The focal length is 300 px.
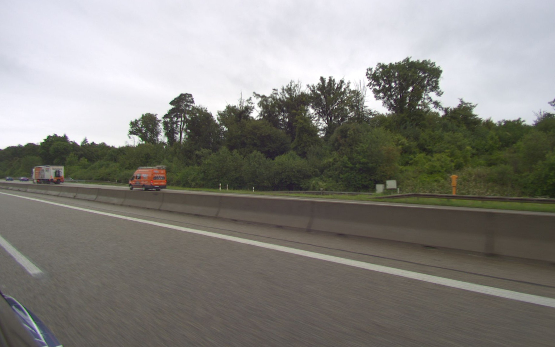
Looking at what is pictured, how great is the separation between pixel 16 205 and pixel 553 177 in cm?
5180

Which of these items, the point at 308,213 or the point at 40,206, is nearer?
the point at 308,213

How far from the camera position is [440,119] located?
73495 mm

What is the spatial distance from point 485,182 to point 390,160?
13135mm

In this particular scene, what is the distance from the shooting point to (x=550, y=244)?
5137mm

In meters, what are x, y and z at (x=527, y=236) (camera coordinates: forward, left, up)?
(5.37, -4.36, -1.06)

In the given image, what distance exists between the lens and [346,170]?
4571 centimetres

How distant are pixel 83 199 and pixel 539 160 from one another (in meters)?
53.1

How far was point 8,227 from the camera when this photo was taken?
8771 mm

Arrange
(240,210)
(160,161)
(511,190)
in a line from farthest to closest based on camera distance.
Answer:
1. (160,161)
2. (511,190)
3. (240,210)

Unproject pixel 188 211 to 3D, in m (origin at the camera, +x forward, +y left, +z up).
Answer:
(11.81, 3.49, -1.44)

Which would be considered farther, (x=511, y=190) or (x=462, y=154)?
(x=462, y=154)

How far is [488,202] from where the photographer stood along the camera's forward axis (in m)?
19.9

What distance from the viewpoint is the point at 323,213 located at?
813 cm

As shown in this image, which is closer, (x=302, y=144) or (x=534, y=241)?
(x=534, y=241)

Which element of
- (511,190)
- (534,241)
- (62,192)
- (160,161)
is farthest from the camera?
(160,161)

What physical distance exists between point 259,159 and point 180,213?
132 ft

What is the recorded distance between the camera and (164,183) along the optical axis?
34672 millimetres

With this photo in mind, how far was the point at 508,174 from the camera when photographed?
4083 cm

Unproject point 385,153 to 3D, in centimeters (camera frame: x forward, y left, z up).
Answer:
(4303, -1534, 270)

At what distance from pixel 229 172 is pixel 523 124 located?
200ft

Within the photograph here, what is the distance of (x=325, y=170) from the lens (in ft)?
162

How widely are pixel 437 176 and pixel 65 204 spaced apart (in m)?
44.1
